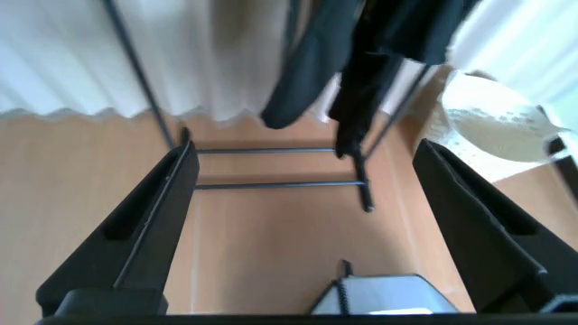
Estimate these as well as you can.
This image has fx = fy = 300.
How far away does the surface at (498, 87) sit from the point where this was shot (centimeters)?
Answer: 116.4 centimeters
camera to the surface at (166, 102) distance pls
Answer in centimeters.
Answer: 123.0 centimeters
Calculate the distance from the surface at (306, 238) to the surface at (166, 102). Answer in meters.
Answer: 0.804 meters
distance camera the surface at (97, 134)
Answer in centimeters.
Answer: 122.6 centimeters
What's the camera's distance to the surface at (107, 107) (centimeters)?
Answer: 125.5 centimeters
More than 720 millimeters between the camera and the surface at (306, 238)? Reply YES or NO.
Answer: YES
